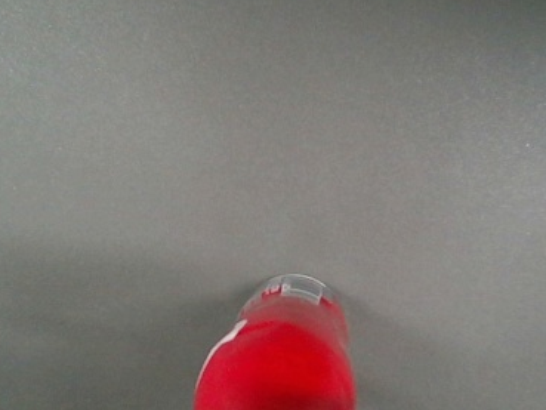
> Using depth, how far is the spot at pixel (x=486, y=221) from the spot at pixel (x=238, y=390)? [inches] Tell me briefly.
I'd say 7.0 inches.
> Estimate the camera's range to the spot at pixel (x=323, y=397). [inches] Tell me briefly.
About 6.2 inches.
> how far away is the spot at pixel (x=170, y=68) from the camera in this shot
[inches] Tell me briefly.
The camera is 11.4 inches from the spot at pixel (x=170, y=68).
> Which object, the spot at pixel (x=238, y=390) or the spot at pixel (x=447, y=93), has more distance to the camera? Tell me briefly.
The spot at pixel (x=447, y=93), by depth.
> How far off is the spot at pixel (x=170, y=68) from the spot at pixel (x=62, y=246)? [inches] Tell me briefly.
Best guess: 4.2 inches.
> Roughly how far is the spot at pixel (x=323, y=397) from the spot at pixel (x=447, y=93) in the actual scene? [inches] Tell me briefly.
Roughly 7.1 inches.
